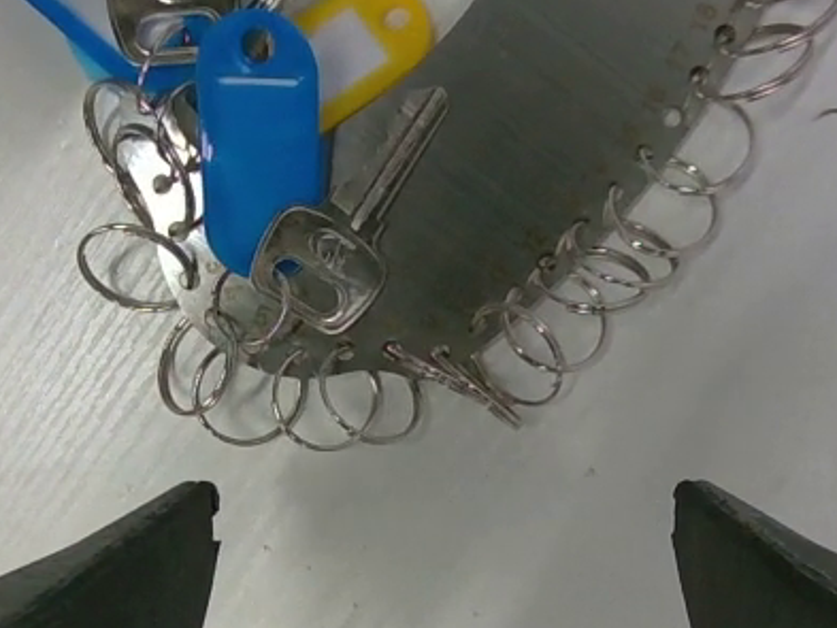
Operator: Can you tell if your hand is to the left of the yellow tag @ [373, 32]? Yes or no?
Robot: no
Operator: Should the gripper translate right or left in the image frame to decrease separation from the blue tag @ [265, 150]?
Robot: left
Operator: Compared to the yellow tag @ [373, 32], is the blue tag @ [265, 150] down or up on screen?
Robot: down
